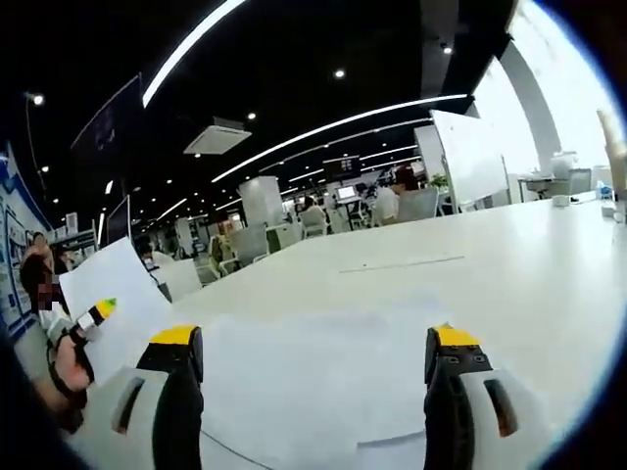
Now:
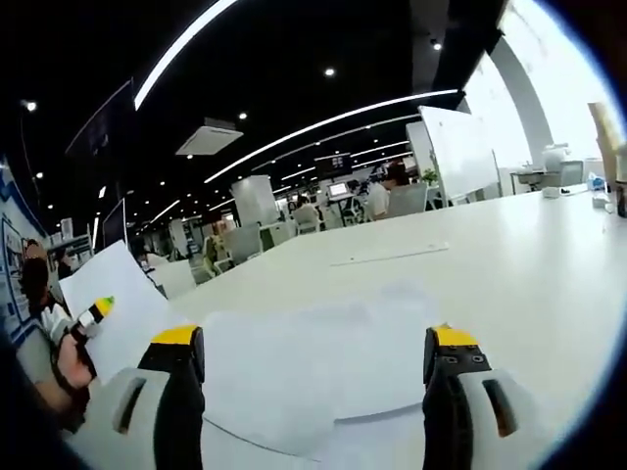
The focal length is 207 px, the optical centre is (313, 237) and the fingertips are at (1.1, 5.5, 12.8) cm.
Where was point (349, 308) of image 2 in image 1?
[357, 317]
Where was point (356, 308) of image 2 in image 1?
[365, 318]
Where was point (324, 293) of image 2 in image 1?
[335, 300]
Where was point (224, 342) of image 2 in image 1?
[226, 347]
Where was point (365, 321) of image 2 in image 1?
[375, 331]
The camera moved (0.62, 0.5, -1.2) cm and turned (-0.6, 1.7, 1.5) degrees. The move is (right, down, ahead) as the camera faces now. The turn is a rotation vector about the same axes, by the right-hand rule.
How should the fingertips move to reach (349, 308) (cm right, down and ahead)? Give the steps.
Match in image 1: (357, 317)
Lens distortion: small
Corrected for the turn = (357, 317) rotated by (0.6, -1.7, -1.5) degrees = (352, 313)
Shift in y = 313 - 308 = 5 px, too small to triangulate
Estimated depth ~ 28.2 cm
Right of the camera ~ 5.1 cm
Down from the camera ~ 10.2 cm
Offset = (right, down, depth) - fingertips = (5.1, 10.2, 28.2) - (1.1, 5.5, 12.8) = (4.0, 4.7, 15.4) cm
Between the fingers? no
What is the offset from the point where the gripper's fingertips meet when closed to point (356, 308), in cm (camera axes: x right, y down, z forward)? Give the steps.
Match in image 1: (365, 318)
Lens distortion: small
Corrected for the turn = (365, 318) rotated by (0.6, -1.7, -1.5) degrees = (360, 314)
Shift in y = 314 - 308 = 6 px, too small to triangulate
Estimated depth ~ 27.8 cm
Right of the camera ~ 6.0 cm
Down from the camera ~ 10.2 cm
Offset = (right, down, depth) - fingertips = (6.0, 10.2, 27.8) - (1.1, 5.5, 12.8) = (4.9, 4.7, 15.0) cm
Between the fingers? no
